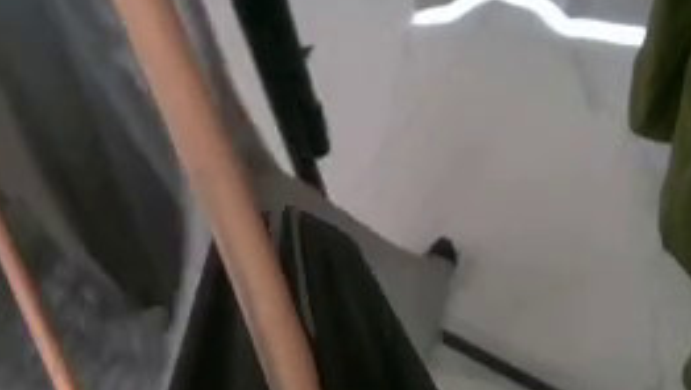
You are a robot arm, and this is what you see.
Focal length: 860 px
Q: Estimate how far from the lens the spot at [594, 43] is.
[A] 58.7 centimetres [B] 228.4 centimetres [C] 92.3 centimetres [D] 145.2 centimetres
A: [D]
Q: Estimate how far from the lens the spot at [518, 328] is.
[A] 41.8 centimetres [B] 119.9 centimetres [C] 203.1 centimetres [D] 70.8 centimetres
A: [B]
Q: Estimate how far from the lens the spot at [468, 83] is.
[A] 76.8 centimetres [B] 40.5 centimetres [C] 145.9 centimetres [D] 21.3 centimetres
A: [C]
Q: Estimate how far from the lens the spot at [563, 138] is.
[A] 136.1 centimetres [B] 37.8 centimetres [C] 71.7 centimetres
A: [A]
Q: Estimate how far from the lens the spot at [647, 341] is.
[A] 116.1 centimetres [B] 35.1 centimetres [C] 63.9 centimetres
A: [A]
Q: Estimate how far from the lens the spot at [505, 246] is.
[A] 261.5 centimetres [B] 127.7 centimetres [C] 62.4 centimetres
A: [B]
